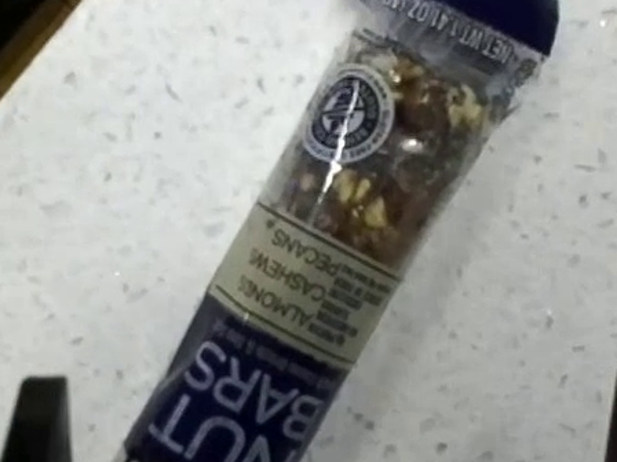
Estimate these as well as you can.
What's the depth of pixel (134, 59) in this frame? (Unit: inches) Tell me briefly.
From where the picture was taken, pixel (134, 59) is about 8.8 inches away.
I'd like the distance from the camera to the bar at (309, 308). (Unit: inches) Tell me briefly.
The camera is separated from the bar at (309, 308) by 8.4 inches.
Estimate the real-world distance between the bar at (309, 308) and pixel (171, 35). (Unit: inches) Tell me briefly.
Measured in 3D, the distance from the bar at (309, 308) to pixel (171, 35) is 2.7 inches.
